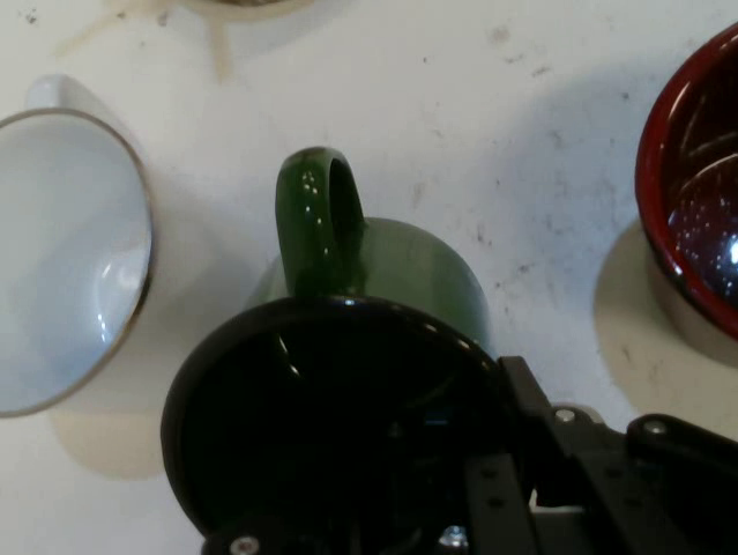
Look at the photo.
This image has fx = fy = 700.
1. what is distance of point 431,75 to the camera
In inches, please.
12.2
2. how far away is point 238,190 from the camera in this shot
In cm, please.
33.2
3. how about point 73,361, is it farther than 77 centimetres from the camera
no
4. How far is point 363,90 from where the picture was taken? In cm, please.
32.1
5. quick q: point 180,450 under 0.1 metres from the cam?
no
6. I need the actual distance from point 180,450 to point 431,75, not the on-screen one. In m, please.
0.208
